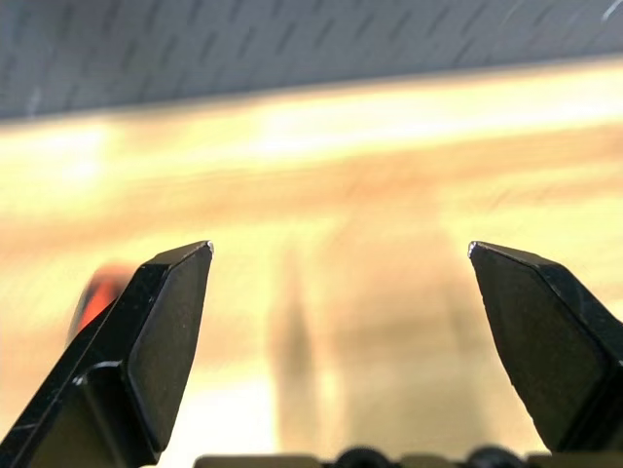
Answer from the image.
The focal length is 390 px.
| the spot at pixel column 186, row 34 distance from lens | 23 centimetres |
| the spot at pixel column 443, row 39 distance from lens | 25 centimetres |
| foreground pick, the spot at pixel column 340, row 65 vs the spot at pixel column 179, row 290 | the spot at pixel column 179, row 290 |
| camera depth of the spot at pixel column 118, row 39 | 23 centimetres |
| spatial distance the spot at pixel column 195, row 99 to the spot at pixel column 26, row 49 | 10 centimetres |
